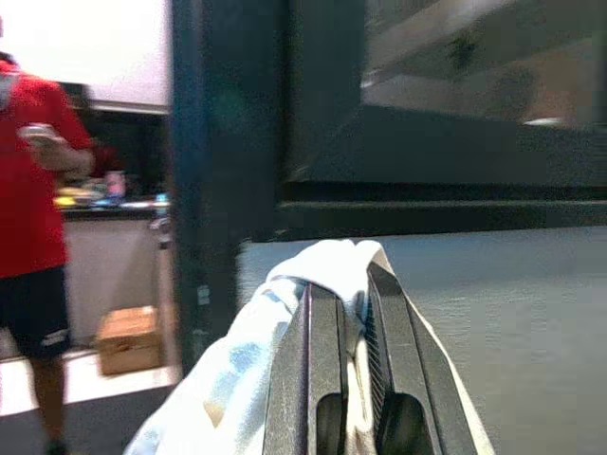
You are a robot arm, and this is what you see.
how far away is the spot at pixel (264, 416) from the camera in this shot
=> 83 millimetres
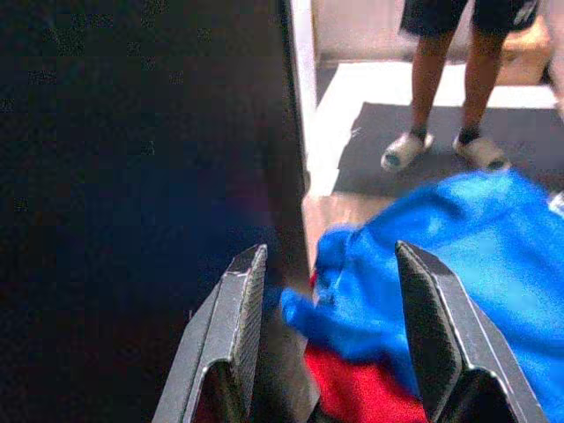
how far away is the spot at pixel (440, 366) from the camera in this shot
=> 75 millimetres
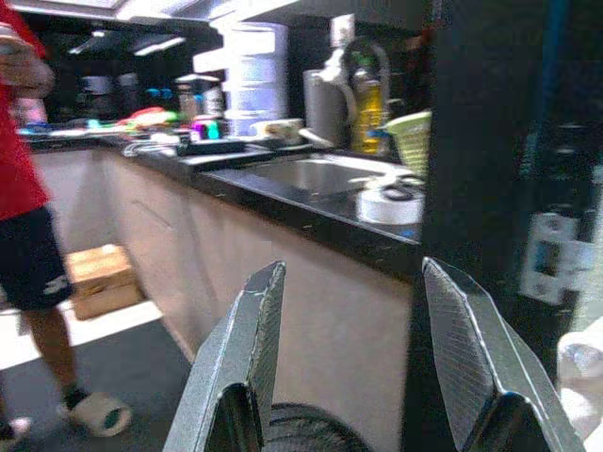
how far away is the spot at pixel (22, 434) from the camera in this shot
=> 1060 millimetres
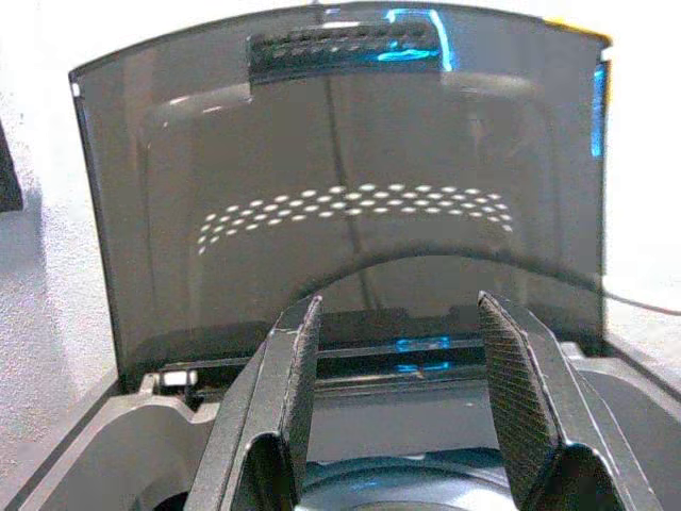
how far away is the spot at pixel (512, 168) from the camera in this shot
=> 362 millimetres
